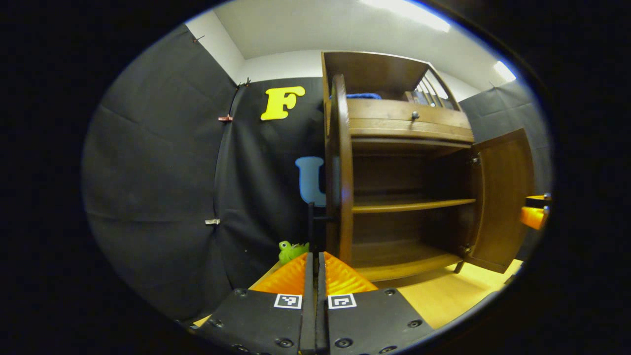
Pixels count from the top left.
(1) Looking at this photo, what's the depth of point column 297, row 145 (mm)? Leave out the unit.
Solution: 910
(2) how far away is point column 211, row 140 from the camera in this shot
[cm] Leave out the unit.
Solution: 77.0
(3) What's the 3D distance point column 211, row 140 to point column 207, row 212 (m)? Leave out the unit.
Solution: 0.478
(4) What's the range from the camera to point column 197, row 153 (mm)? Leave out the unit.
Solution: 662
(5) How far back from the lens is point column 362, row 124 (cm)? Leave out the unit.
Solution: 42.8
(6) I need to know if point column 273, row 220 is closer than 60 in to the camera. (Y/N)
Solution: Y
